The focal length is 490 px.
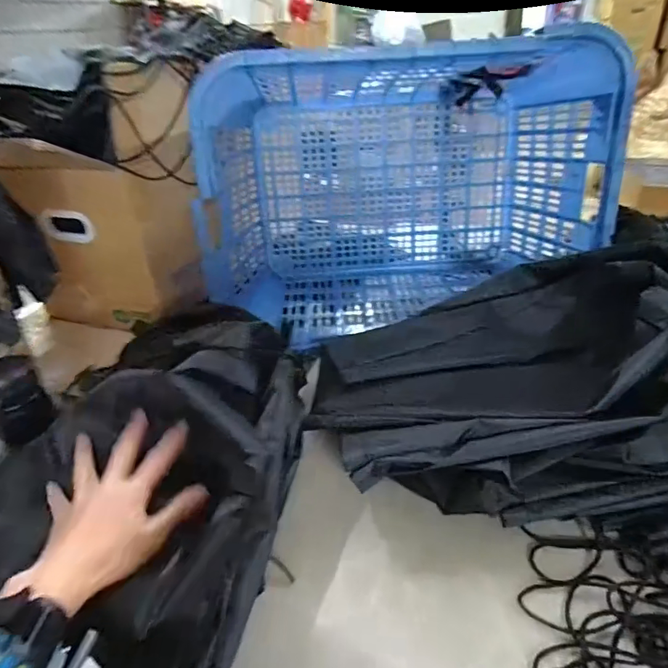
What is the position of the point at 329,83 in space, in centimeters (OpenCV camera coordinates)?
(-0.8, -43.1, 84.7)

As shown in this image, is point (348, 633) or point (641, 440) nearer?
point (348, 633)

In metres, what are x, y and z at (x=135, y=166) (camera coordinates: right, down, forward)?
(-0.285, -0.240, 0.706)

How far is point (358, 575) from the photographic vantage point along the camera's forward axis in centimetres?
45.9

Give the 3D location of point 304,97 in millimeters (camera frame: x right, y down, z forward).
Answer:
(-51, -411, 858)

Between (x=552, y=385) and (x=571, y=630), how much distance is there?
9.08 inches

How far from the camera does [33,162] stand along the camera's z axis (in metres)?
0.664

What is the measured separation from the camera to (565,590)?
1.420 ft

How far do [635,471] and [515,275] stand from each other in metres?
0.318

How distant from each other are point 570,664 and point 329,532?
227 millimetres

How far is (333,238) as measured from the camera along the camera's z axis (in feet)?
3.202

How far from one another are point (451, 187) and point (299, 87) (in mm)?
330

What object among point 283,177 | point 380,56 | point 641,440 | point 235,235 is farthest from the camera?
point 283,177

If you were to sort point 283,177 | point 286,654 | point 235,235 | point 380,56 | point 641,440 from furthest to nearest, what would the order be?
point 283,177, point 235,235, point 380,56, point 641,440, point 286,654

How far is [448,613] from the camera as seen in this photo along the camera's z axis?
422mm

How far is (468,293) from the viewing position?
71.4 cm

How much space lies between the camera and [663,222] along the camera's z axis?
87.5cm

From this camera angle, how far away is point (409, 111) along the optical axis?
884 mm

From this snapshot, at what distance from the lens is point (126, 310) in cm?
84.2

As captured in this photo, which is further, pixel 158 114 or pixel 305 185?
pixel 305 185

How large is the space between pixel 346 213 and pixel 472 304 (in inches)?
14.62

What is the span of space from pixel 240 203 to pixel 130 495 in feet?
1.812
